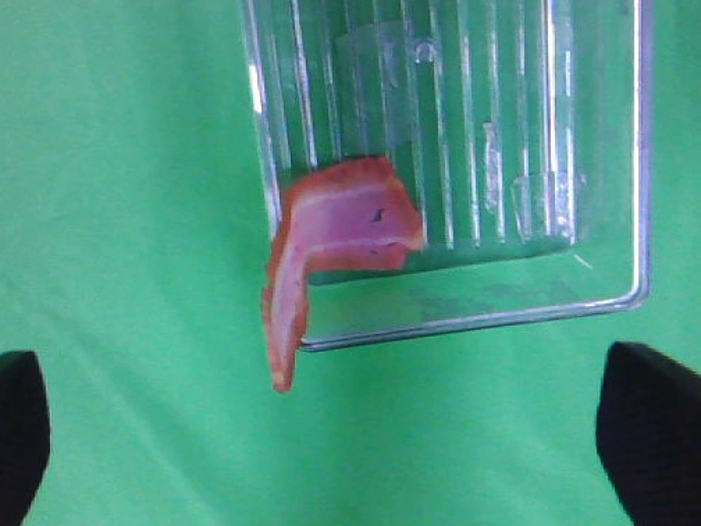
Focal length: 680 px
Let me know the depth of the bacon.
284 mm
How far to the left or right of where the gripper is pointing is the bacon?
14 mm right
